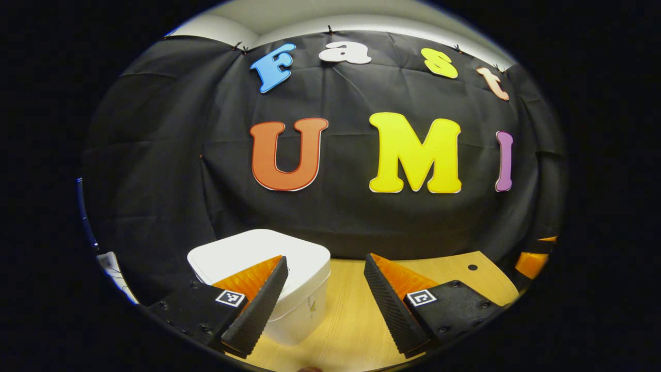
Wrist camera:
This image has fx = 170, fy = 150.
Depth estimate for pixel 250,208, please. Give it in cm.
58.0
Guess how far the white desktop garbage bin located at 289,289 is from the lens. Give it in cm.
15.7
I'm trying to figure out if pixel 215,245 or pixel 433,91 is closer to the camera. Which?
pixel 215,245
